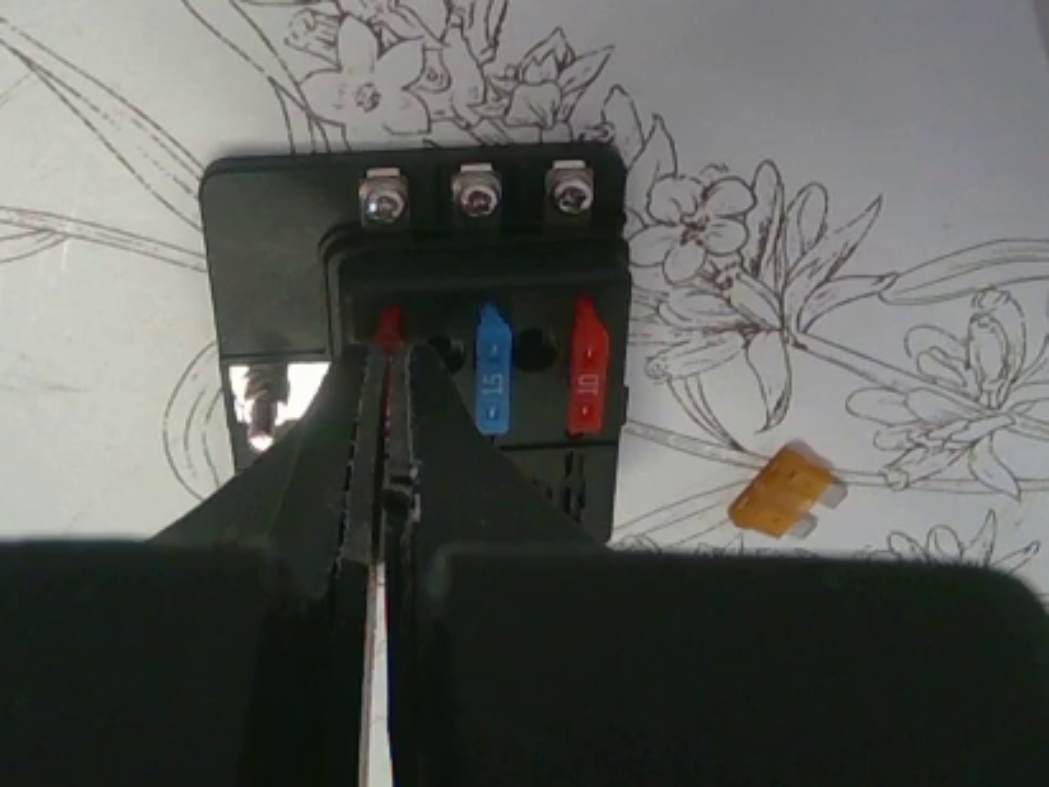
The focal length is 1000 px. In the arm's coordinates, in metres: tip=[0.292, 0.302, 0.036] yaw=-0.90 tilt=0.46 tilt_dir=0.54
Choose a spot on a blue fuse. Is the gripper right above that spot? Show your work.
Blue fuse: at (495, 357)
Spot straight below the gripper: (357, 326)
Gap right in the image ~ 0.023 m
Gap up in the image ~ -0.004 m
Image right, in the arm's axes = (cos(yaw), sin(yaw)) = (cos(-0.90), sin(-0.90)) = (0.622, -0.783)
Image up, in the arm's axes = (-sin(yaw), cos(yaw)) = (0.783, 0.622)
Move = gap right * image right + gap up * image up = 0.023 * (0.622, -0.783) + (-0.004) * (0.783, 0.622) = (0.011, -0.020) m
Goal = tip + move = (0.292, 0.302) + (0.011, -0.020) = (0.303, 0.282) m
Distance to move = sqrt(0.011**2 + (-0.020)**2) = 0.023 m
Lined up (within 0.02 m)? 0.023 >= 0.02, so no
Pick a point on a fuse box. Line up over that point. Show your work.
Fuse box: at (454, 268)
Spot straight below the gripper: (357, 326)
Gap right in the image ~ 0.017 m
Gap up in the image ~ 0.008 m
Image right, in the arm's axes = (cos(yaw), sin(yaw)) = (cos(-0.90), sin(-0.90)) = (0.622, -0.783)
Image up, in the arm's axes = (-sin(yaw), cos(yaw)) = (0.783, 0.622)
Move = gap right * image right + gap up * image up = 0.017 * (0.622, -0.783) + 0.008 * (0.783, 0.622) = (0.017, -0.008) m
Goal = tip + move = (0.292, 0.302) + (0.017, -0.008) = (0.309, 0.294) m
Distance to move = sqrt(0.017**2 + (-0.008)**2) = 0.019 m
Lined up before the move (within 0.02 m)? 0.019 < 0.02, so yes
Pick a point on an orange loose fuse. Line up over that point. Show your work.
Orange loose fuse: at (785, 497)
Spot straight below the gripper: (357, 326)
Gap right in the image ~ 0.086 m
Gap up in the image ~ -0.051 m
Image right, in the arm's axes = (cos(yaw), sin(yaw)) = (cos(-0.90), sin(-0.90)) = (0.622, -0.783)
Image up, in the arm's axes = (-sin(yaw), cos(yaw)) = (0.783, 0.622)
Move = gap right * image right + gap up * image up = 0.086 * (0.622, -0.783) + (-0.051) * (0.783, 0.622) = (0.014, -0.099) m
Goal = tip + move = (0.292, 0.302) + (0.014, -0.099) = (0.306, 0.203) m
Distance to move = sqrt(0.014**2 + (-0.099)**2) = 0.100 m
Lined up before the move (within 0.02 m)? 0.100 >= 0.02, so no
